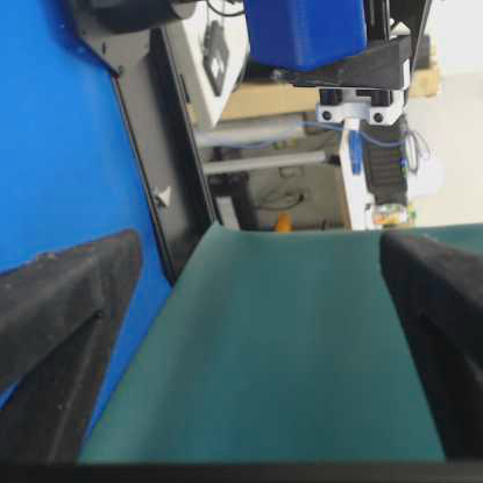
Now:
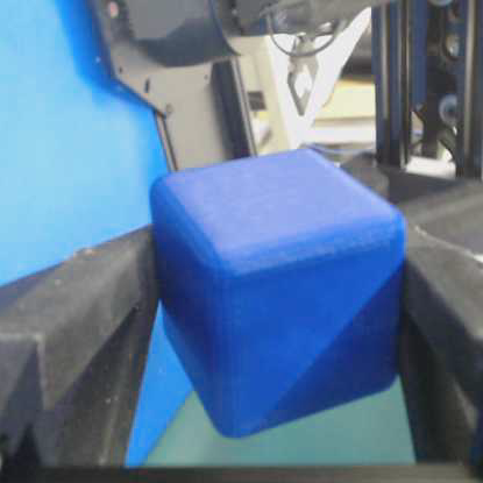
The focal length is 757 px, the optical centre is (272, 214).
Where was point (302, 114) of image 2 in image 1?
[218, 95]
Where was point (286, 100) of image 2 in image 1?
[205, 81]
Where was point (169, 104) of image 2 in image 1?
[121, 65]
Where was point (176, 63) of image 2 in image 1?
[126, 29]
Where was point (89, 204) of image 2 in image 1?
[65, 145]
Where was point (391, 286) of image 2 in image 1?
moved
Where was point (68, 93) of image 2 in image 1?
[43, 50]
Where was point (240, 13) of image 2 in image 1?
out of view
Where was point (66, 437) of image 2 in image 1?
on the gripper
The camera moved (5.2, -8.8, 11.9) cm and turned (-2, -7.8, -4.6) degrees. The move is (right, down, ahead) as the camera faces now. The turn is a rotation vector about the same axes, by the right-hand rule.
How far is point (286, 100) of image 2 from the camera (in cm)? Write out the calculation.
In image 1: (205, 81)
Lens distortion: small
Corrected for the turn = (205, 81) rotated by (2, 7.8, 4.6) degrees = (320, 53)
Parallax in y = 53 − 100 = -47 px
Pixels from centre = 53 − 214 = -161 px
Depth = (focal length × move down − pixels from centre × move ahead) / parallax = (757 × (-8.8) − (-161) × 11.9) / (-47) = (-6661.6 − (-1915.9)) / (-47) = -4745.7 / (-47) = 101.0 cm
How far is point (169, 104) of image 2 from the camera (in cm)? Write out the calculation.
In image 1: (121, 65)
Lens distortion: small
Corrected for the turn = (121, 65) rotated by (2, 7.8, 4.6) degrees = (238, 33)
Parallax in y = 33 − 104 = -71 px
Pixels from centre = 33 − 214 = -181 px
Depth = (focal length × move down − pixels from centre × move ahead) / parallax = (757 × (-8.8) − (-181) × 11.9) / (-71) = (-6661.6 − (-2153.9)) / (-71) = -4507.7 / (-71) = 63.5 cm
